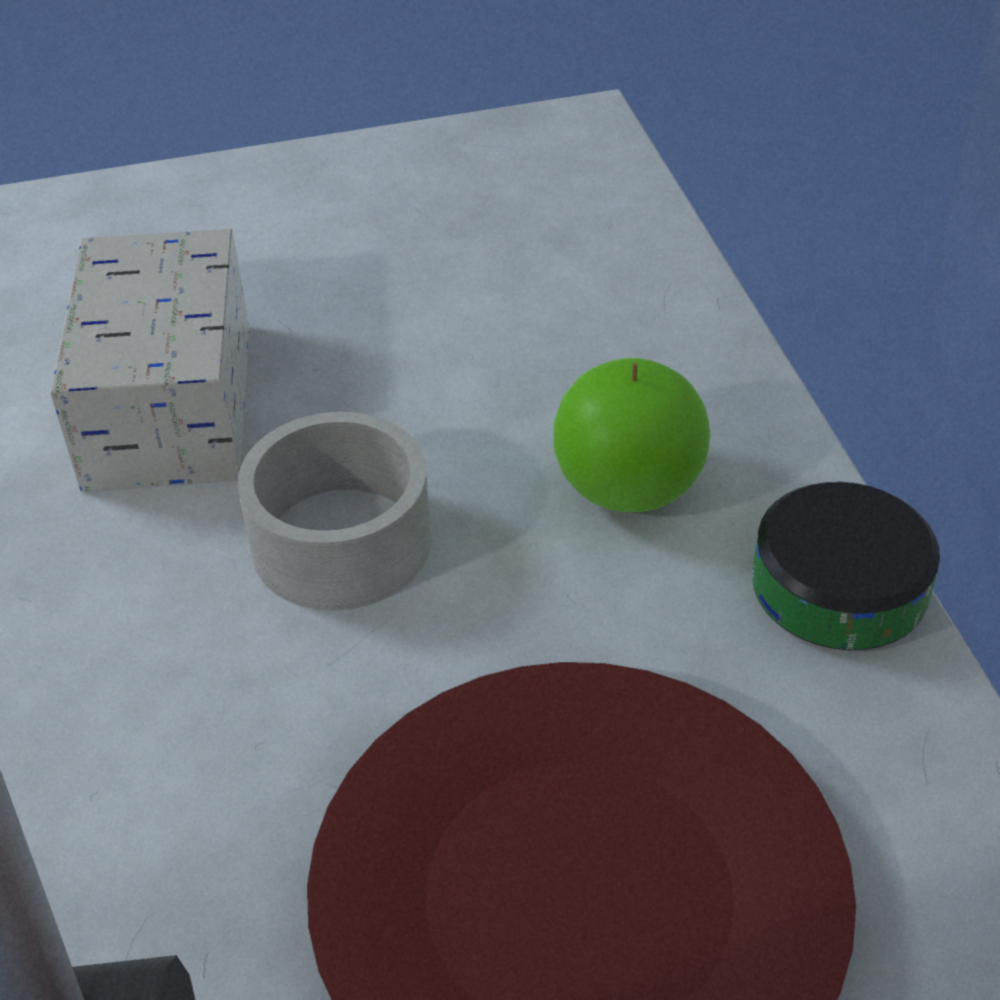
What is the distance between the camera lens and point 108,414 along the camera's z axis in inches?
29.77

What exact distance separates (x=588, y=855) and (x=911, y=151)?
2.272 metres

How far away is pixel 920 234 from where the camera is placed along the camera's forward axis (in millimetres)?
2475

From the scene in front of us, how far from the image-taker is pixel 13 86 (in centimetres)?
288.2

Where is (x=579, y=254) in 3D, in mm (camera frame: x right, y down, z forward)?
(49, -152, 933)

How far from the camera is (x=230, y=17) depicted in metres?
3.060

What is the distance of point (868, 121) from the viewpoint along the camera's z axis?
8.944 feet

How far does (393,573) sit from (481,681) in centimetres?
8.1

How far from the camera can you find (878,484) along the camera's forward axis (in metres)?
2.063

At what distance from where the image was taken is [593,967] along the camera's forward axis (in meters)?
0.590

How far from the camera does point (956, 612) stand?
1383 mm

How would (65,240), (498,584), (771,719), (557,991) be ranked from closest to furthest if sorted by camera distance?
1. (557,991)
2. (771,719)
3. (498,584)
4. (65,240)

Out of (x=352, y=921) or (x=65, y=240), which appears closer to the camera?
(x=352, y=921)

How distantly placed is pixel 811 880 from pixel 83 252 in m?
0.508

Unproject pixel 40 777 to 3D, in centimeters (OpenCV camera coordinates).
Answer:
(-20.3, 12.3, 66.5)

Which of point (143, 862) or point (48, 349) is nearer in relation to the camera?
point (143, 862)

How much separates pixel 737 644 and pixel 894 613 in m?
0.074
